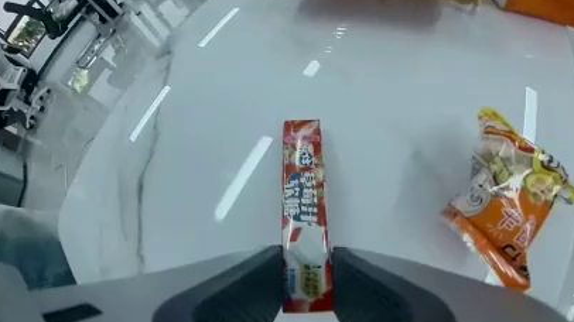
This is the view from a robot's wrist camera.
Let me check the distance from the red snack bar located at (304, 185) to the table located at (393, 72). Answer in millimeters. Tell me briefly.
Approximately 122 millimetres.
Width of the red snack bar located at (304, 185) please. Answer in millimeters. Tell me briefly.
Probably around 24 millimetres.
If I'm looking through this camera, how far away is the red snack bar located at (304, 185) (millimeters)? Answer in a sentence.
Its depth is about 116 millimetres.
